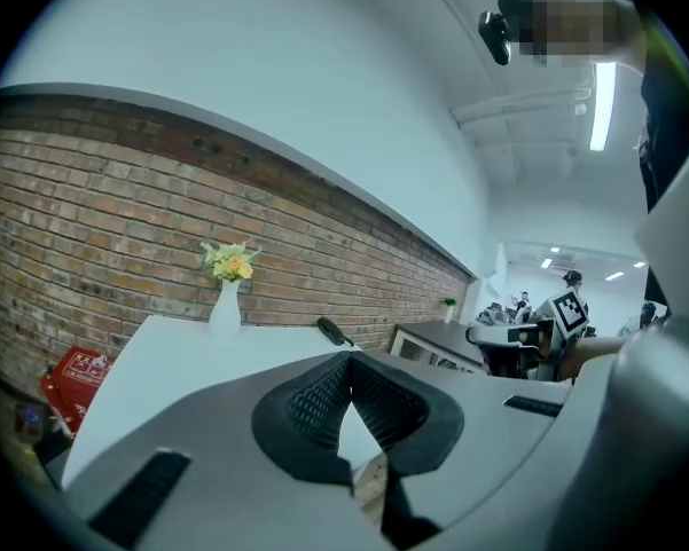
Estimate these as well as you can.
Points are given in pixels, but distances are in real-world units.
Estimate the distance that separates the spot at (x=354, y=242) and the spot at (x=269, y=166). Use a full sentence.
The straight-line distance between the spot at (x=354, y=242) and the spot at (x=269, y=166) is 518 mm.
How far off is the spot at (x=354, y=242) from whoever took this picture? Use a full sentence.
The estimated depth of the spot at (x=354, y=242) from the camera is 871 mm.
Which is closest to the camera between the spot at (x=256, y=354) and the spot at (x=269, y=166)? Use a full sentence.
Between the spot at (x=256, y=354) and the spot at (x=269, y=166), the lens is nearest to the spot at (x=256, y=354).
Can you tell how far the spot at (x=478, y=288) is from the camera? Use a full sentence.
Looking through the camera, the spot at (x=478, y=288) is about 2255 mm away.
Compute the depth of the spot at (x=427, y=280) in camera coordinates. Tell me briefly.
The depth of the spot at (x=427, y=280) is 1409 mm.
